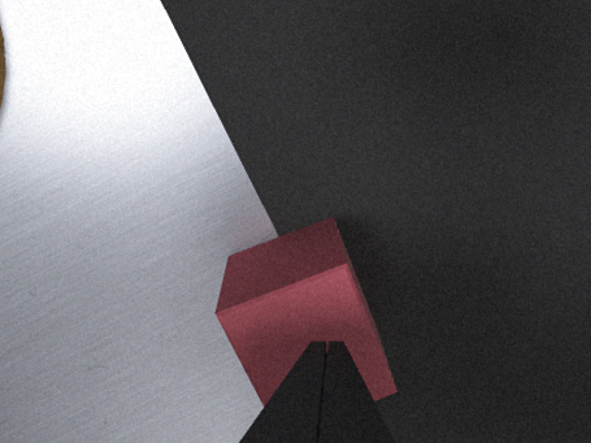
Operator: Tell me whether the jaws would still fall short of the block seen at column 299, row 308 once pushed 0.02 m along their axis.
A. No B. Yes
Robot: A
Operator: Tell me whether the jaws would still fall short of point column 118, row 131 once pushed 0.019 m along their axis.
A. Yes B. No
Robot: A
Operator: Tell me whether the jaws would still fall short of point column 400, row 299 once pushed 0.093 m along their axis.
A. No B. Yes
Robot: A
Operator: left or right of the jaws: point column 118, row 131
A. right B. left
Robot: B
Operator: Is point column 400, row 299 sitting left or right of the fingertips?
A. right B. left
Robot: A
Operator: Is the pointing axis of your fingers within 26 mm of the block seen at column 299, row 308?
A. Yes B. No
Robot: A
